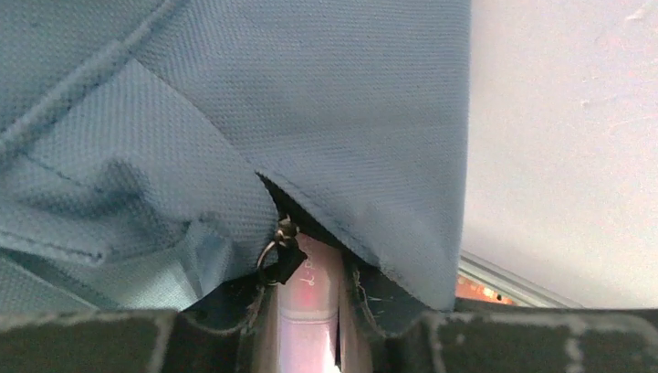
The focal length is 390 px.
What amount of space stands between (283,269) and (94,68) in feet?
0.21

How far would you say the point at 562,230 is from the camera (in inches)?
22.11

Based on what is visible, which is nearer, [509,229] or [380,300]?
[380,300]

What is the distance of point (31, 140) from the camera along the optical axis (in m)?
0.06

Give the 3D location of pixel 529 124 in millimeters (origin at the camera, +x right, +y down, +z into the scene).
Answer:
(252, -77, 499)

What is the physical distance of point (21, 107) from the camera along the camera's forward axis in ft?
0.21

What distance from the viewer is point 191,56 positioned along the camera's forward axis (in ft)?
0.27

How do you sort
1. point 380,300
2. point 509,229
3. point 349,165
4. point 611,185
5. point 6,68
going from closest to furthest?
point 6,68 → point 380,300 → point 349,165 → point 611,185 → point 509,229

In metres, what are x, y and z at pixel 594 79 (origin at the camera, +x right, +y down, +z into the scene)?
(0.284, -0.114, 0.426)

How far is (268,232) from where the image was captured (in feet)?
0.29

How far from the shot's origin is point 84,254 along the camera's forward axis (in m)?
0.07

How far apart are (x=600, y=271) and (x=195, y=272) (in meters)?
0.64

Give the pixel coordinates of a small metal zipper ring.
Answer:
(281,240)

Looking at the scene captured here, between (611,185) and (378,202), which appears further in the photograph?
(611,185)

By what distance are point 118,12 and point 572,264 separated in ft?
2.19

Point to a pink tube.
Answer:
[307, 276]

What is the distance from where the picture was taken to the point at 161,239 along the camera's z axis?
76 mm

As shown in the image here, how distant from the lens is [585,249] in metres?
0.56

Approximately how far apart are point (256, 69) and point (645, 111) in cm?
47.7
